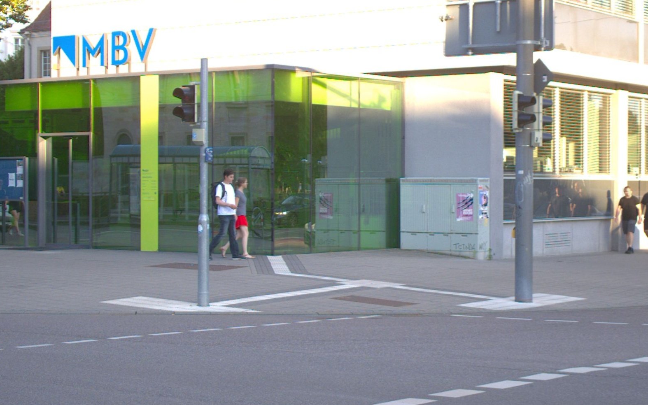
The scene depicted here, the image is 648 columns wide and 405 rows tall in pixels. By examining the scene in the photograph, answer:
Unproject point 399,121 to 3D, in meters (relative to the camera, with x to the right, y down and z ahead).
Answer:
(1.73, -1.86, 32.53)

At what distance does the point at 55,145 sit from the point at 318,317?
14.8 m

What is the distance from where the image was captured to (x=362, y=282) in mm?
23567

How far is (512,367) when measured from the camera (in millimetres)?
12669

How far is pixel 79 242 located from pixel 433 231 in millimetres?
8039

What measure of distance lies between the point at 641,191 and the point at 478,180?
667 cm

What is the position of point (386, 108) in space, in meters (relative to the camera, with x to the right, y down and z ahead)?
(1.45, -2.15, 32.62)

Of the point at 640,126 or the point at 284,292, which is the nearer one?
the point at 284,292

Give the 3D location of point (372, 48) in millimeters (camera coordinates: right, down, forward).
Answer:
(1107, -3503, 32386)

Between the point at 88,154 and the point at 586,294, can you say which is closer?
the point at 586,294

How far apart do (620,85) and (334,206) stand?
8.41 m

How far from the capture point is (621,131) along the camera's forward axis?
36.2 meters

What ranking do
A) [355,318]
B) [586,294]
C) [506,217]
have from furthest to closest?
[506,217]
[586,294]
[355,318]

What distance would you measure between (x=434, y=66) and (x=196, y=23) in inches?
284

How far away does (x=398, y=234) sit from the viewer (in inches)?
1258

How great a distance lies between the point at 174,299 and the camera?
20.7 metres

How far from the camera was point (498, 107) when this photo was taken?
3084cm

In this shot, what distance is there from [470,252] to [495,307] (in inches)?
384

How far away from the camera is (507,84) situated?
101 ft

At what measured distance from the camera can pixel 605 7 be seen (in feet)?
110

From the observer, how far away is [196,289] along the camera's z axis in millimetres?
21801

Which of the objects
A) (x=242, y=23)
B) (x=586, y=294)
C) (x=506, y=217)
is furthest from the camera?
(x=242, y=23)

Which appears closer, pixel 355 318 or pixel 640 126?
pixel 355 318
